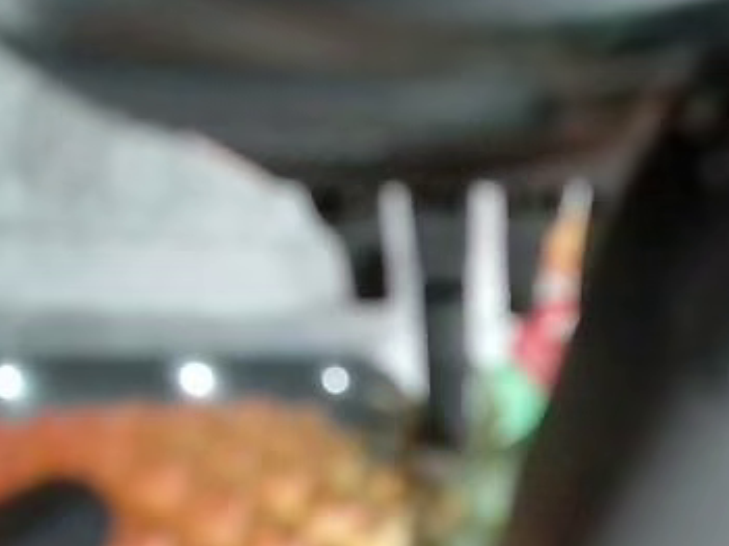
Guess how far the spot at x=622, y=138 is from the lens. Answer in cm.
9.0 cm
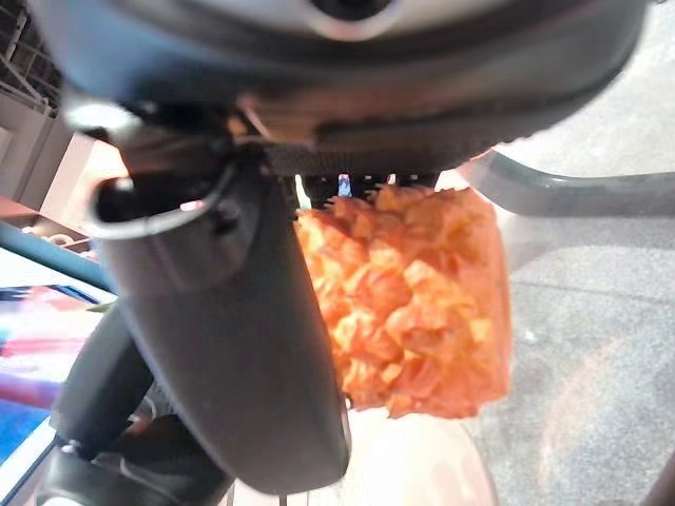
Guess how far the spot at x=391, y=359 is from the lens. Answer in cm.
8.4 cm
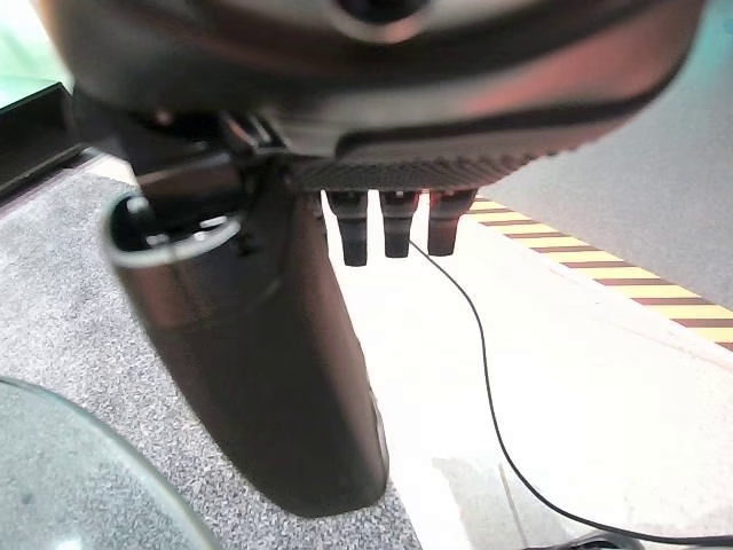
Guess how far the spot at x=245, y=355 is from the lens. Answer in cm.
6.0 cm
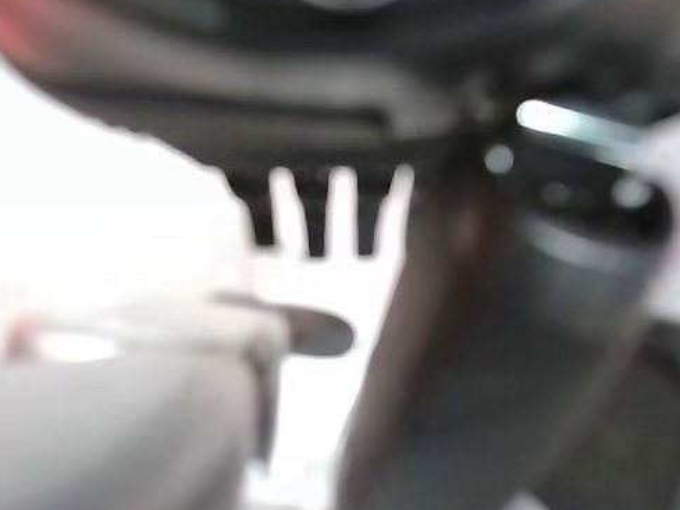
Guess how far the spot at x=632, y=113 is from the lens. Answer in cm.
5.0 cm
